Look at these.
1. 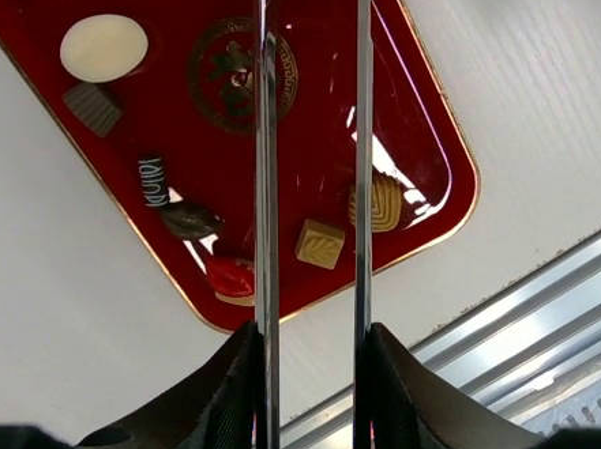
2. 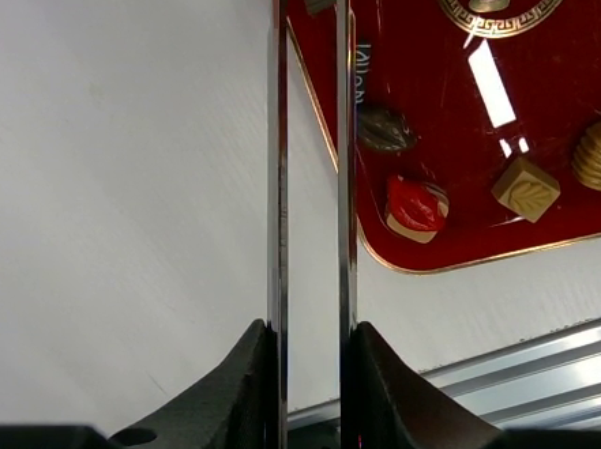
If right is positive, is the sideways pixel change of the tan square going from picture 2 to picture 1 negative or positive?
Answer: negative
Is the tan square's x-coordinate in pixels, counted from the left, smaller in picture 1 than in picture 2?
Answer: yes
